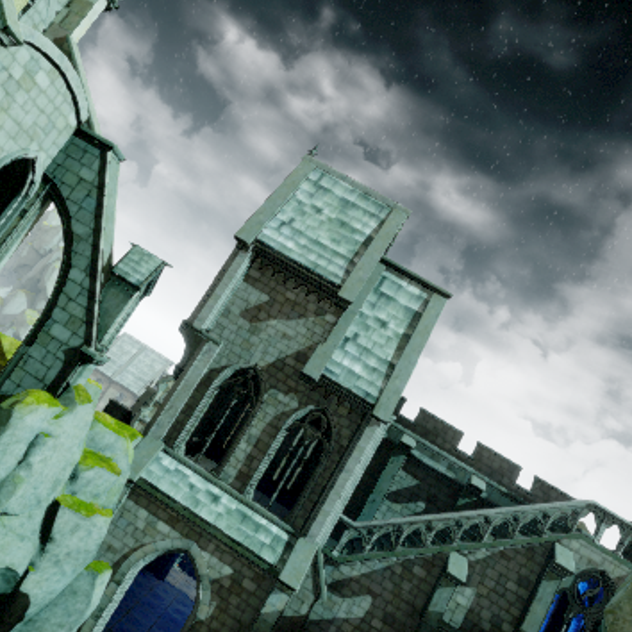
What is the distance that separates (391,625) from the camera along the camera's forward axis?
21742mm

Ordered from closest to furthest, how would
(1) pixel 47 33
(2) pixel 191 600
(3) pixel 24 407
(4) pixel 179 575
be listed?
(3) pixel 24 407
(1) pixel 47 33
(2) pixel 191 600
(4) pixel 179 575

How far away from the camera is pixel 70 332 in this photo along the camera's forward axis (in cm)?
1745

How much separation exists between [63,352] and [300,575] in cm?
1102

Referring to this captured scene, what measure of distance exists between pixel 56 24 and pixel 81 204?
7105 millimetres

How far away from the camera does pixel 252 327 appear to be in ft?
75.6

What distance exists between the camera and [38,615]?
1765 cm

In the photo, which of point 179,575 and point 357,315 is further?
point 179,575

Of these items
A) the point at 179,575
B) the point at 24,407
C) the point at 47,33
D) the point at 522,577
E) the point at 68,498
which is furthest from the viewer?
the point at 179,575

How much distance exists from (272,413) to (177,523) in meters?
5.12

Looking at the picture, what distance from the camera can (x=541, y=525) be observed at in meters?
22.3

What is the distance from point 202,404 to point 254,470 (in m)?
3.19

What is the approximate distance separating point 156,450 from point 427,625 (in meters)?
11.6

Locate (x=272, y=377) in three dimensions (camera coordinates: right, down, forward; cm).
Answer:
(-175, 233, 2269)

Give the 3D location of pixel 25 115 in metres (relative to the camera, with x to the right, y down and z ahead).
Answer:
(-8.56, -5.96, 16.31)

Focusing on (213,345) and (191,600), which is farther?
(191,600)

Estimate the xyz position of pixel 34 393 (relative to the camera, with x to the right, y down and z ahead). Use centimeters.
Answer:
(-801, 214, 1634)

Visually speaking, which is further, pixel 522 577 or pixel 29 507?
pixel 522 577

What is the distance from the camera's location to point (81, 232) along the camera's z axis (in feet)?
59.0

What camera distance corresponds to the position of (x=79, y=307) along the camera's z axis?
17.6 metres

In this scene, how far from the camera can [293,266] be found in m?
23.0

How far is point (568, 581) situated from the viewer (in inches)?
866

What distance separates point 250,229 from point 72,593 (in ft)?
45.7
